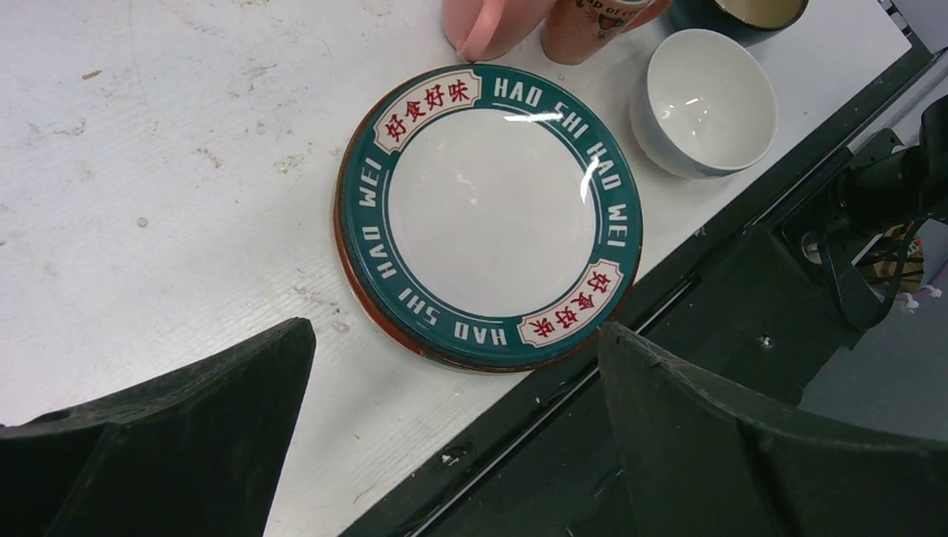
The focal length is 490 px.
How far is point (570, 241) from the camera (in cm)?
34.5
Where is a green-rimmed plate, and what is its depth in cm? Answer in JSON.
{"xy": [489, 212], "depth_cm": 33.7}
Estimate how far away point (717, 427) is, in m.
0.08
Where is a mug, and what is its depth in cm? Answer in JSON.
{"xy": [489, 25], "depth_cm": 33.0}
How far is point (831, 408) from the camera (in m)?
0.41
